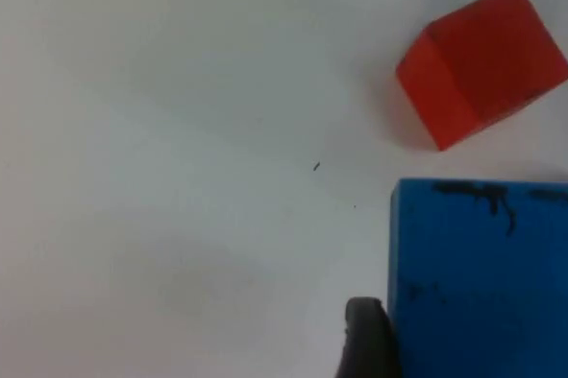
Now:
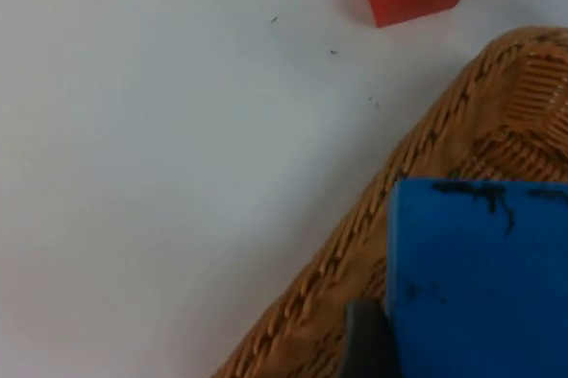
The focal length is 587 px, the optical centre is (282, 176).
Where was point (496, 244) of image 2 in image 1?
on the gripper
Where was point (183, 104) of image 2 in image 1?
[226, 296]
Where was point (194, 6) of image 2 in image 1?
[213, 168]
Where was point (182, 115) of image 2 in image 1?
[229, 311]
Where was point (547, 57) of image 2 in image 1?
out of view
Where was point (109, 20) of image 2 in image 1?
[109, 208]
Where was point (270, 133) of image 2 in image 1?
[343, 310]
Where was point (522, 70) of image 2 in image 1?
out of view
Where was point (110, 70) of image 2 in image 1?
[124, 273]
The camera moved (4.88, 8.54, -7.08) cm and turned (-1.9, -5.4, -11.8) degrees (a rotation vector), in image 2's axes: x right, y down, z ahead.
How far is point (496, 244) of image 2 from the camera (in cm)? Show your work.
Same point in image 1: it moves with the camera, so can't triangulate
Depth by eye ≈ 10.1 cm
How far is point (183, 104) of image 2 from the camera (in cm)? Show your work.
Same point in image 1: (226, 296)
Lens distortion: small
Corrected for the turn = (226, 296) rotated by (1.9, 5.4, 11.8) degrees = (260, 267)
Parallax in y = 267 - 104 = 163 px
Pixels from centre = 267 - 176 = 91 px
Depth = (focal length * move down - pixels from centre * move ahead) / parallax = (587 * 8.54 - 91 * (-7.08)) / 163 = (5012.98 - (-644.28)) / 163 = 5657.26 / 163 = 34.7 cm
